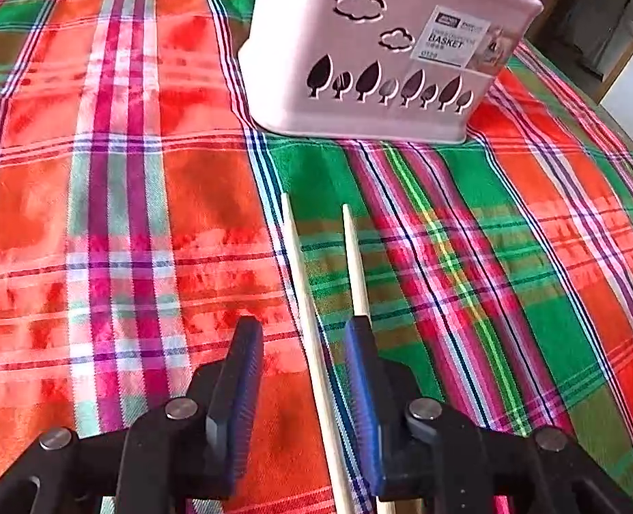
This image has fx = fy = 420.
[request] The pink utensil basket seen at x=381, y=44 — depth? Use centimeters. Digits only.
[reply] 18.8
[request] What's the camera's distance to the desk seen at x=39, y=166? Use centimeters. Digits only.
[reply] 15.8
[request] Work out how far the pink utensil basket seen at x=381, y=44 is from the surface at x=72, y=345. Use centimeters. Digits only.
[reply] 19.2
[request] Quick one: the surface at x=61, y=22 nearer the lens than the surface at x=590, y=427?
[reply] no
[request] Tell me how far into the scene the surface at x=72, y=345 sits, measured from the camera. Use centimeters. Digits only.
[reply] 12.7
